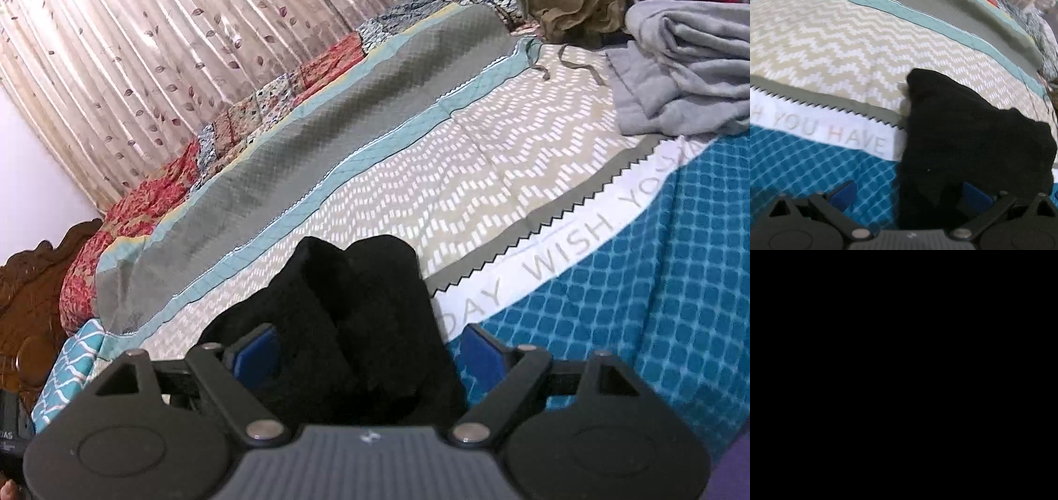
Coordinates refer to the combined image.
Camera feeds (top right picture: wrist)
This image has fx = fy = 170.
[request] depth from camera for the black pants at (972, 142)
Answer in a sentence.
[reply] I'd estimate 16.9 centimeters.
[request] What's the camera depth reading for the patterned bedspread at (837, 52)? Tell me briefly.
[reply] Approximately 22.6 centimeters.
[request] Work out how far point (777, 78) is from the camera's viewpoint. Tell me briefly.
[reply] Depth: 16.8 centimeters.
